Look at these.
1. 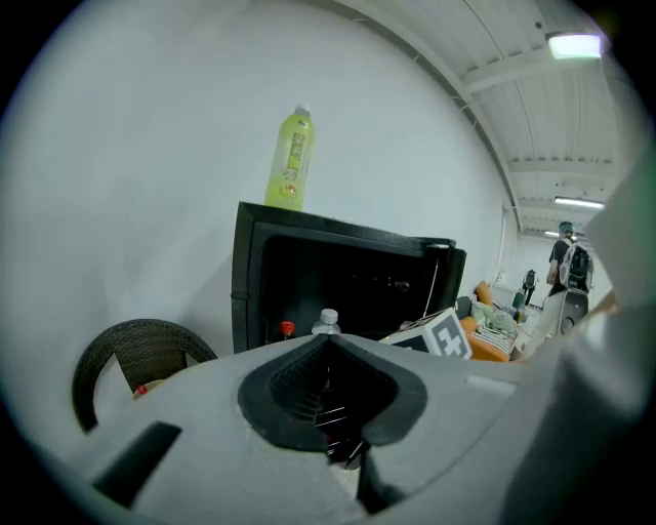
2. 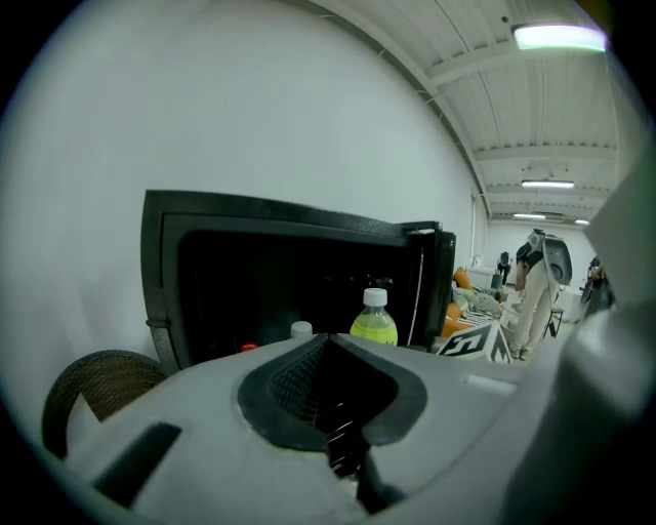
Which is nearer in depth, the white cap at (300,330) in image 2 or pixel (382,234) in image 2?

Pixel (382,234) in image 2.

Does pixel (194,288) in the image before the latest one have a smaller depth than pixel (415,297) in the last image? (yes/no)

No.

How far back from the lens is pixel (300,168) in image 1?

22.4 cm.

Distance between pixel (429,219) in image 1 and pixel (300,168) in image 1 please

95.5 cm.

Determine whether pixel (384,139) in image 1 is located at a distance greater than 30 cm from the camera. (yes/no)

Yes.

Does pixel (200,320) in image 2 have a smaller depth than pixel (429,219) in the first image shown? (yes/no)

Yes.

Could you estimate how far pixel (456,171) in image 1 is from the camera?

96.2 cm.

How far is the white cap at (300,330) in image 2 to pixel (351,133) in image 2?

85.0 cm.

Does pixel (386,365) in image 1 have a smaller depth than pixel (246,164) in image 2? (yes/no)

Yes.

